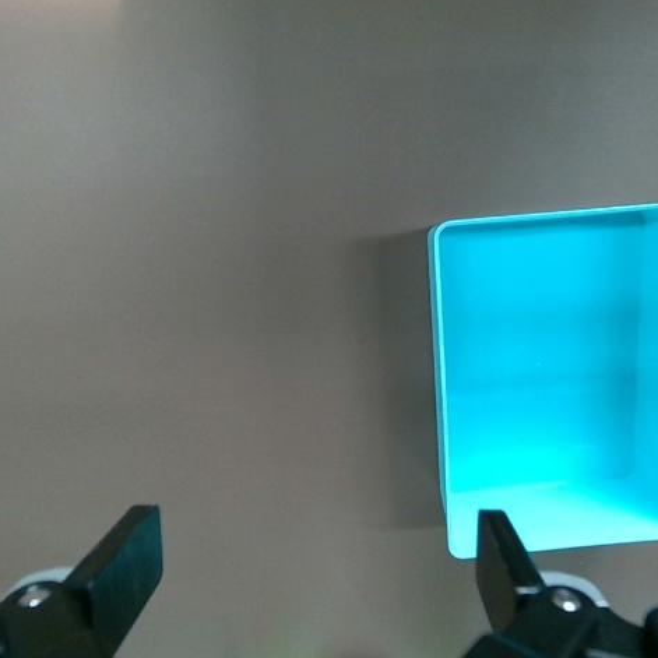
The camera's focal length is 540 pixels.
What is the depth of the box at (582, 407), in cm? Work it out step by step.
Real span ≈ 30.8 cm
Edge pixels: (572, 212), (590, 545)
Apparent span = √((590 − 572)² + (545 − 212)²) = 333 px
Depth = focal length × real span ÷ apparent span = 540 × 30.8 ÷ 333 = 49.9 cm
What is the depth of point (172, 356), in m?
0.51
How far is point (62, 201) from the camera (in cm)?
48.0
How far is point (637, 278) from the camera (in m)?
0.52
